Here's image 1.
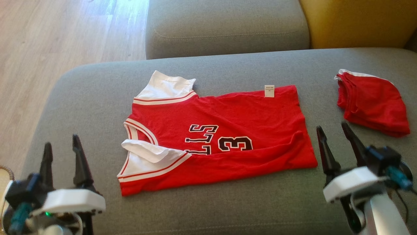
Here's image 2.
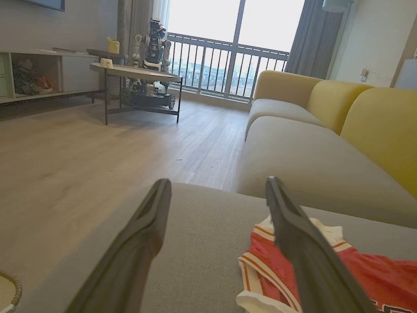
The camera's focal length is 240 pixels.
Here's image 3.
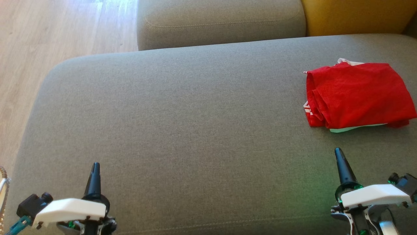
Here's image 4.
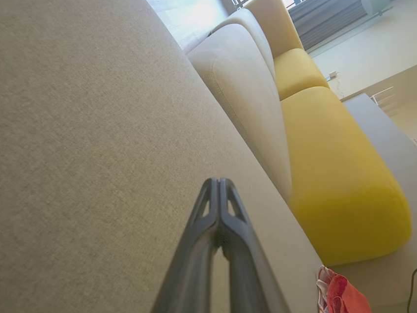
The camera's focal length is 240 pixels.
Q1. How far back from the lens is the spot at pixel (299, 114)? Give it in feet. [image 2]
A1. 6.0

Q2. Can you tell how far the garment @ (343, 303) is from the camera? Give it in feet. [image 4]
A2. 1.4

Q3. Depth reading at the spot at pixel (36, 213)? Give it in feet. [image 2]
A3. 3.2

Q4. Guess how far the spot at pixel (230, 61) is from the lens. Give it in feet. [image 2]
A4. 12.5

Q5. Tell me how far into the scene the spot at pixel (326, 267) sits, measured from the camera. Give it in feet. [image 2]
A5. 0.2

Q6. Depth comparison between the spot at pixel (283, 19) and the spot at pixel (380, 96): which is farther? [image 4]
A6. spot at pixel (283, 19)

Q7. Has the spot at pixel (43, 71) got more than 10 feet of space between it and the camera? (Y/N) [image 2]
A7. N

